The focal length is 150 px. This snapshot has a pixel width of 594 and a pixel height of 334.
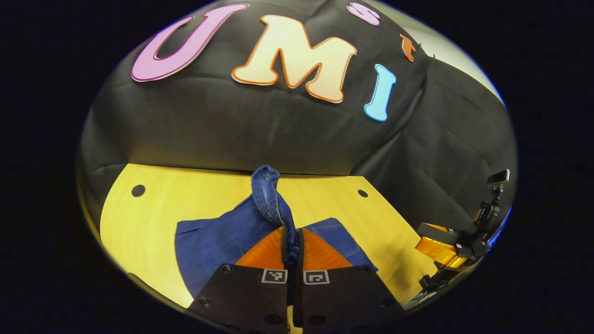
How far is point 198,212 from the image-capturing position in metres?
0.29

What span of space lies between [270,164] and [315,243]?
0.42 metres

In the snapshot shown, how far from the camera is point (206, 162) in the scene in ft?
1.32

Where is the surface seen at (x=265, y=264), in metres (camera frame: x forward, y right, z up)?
(0.076, -0.020, -0.069)

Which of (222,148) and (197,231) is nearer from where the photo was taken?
(197,231)

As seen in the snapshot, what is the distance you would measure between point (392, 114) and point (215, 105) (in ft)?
2.31

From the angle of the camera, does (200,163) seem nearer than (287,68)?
No

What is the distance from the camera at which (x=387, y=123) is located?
570 millimetres

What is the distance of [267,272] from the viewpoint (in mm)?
62

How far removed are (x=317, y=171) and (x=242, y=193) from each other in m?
0.34

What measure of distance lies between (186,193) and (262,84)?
1.256 ft

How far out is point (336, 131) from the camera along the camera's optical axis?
51.1 centimetres

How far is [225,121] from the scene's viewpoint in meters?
0.34

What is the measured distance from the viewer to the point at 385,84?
42.1cm

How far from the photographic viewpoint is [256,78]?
28.4cm

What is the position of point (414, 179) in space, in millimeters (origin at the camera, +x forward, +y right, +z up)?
(659, 678, -62)

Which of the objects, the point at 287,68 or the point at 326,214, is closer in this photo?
the point at 287,68
